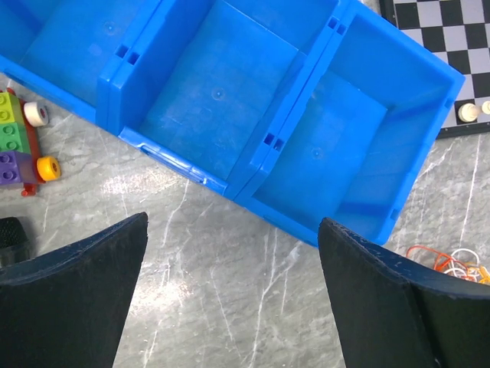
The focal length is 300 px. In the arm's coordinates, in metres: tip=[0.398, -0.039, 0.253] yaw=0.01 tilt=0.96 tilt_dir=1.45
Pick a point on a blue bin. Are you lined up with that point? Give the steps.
Blue bin: at (357, 137)
Spot straight below the gripper: (208, 211)
Offset right in the picture ≈ 0.203 m
Offset up in the picture ≈ 0.102 m
Picture right, in the arm's axes = (cos(yaw), sin(yaw)) = (cos(0.01), sin(0.01)) = (1.000, 0.010)
Picture up, in the arm's axes = (-sin(yaw), cos(yaw)) = (-0.010, 1.000)
Move = offset right × picture right + offset up × picture up = 0.203 × (1.000, 0.010) + 0.102 × (-0.010, 1.000) = (0.202, 0.104) m
Target = tip + move = (0.398, -0.039) + (0.202, 0.104) = (0.600, 0.065) m
Length of the move = √(0.202² + 0.104²) = 0.227 m
Lined up (within 0.02 m)? 0.227 ≥ 0.02, so no
